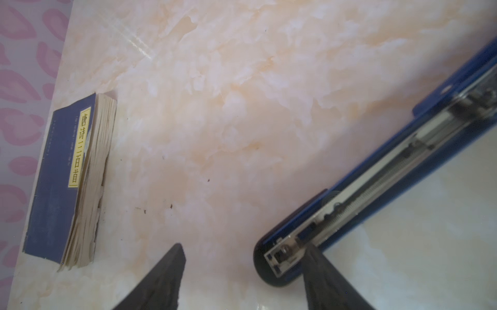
the blue stapler left or right of hand: right
wrist-cam vertical offset from the gripper's centerline to the blue stapler (cm): up: 0.8
the blue stapler along-axis offset from the fingertips (cm): 1.6
